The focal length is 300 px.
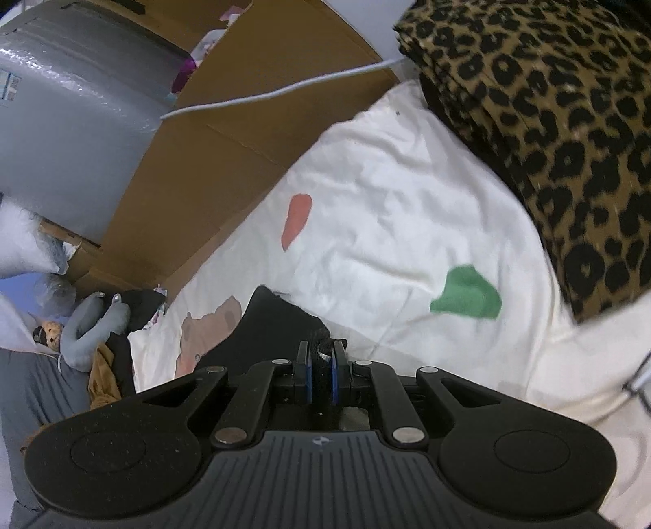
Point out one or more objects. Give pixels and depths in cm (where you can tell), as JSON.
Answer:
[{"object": "folded leopard-print cloth", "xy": [562, 143], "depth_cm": 12.2}, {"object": "white sheet", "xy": [387, 195], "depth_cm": 26.7}, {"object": "black cloth", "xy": [277, 322], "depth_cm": 27.9}, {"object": "white cable", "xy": [265, 96]}]

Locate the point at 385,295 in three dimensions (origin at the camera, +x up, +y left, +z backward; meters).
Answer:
(-0.015, -0.049, -0.236)

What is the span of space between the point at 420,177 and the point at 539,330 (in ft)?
0.531

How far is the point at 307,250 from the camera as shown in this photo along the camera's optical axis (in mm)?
328

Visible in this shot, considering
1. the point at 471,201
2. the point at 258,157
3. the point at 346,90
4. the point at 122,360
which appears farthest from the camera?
the point at 122,360

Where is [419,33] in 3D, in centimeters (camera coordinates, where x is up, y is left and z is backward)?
(20.5, -8.2, -18.6)

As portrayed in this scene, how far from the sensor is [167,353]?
53.0cm

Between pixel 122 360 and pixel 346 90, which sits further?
pixel 122 360

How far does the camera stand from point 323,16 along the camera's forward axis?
24.9 centimetres

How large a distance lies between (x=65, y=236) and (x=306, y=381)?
2.936 ft

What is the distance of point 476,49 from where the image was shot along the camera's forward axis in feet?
0.484

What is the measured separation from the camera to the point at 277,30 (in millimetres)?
261

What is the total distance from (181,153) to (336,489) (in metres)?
0.506

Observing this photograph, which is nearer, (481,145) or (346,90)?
(481,145)

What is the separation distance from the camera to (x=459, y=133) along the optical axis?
187 mm

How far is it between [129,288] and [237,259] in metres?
0.554

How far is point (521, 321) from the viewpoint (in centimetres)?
14.9

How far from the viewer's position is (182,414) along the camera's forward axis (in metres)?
0.061
